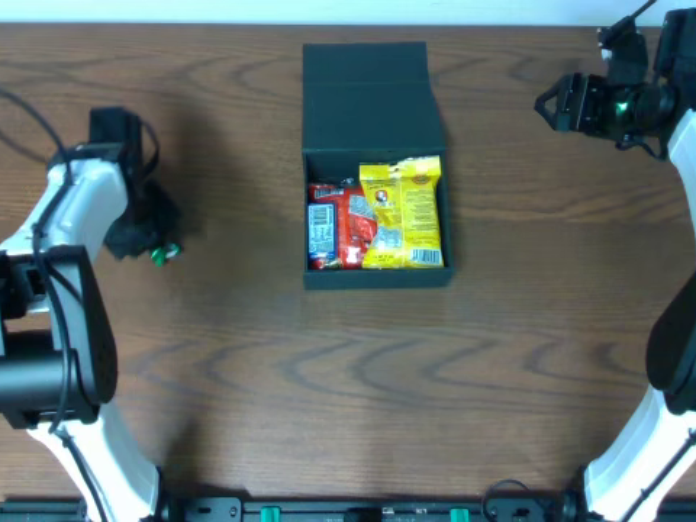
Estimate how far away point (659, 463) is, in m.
0.588
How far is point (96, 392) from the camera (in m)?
0.497
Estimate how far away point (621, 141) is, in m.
0.798
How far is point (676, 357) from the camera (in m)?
0.506
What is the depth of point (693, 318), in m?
0.488
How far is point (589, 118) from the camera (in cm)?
76.5
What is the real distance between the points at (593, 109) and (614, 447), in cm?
37.6
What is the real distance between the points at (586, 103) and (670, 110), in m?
0.147
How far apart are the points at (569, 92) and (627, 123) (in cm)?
7.9
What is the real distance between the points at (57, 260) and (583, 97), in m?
0.583
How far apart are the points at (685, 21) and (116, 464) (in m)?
0.698
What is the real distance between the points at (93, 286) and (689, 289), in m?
0.456
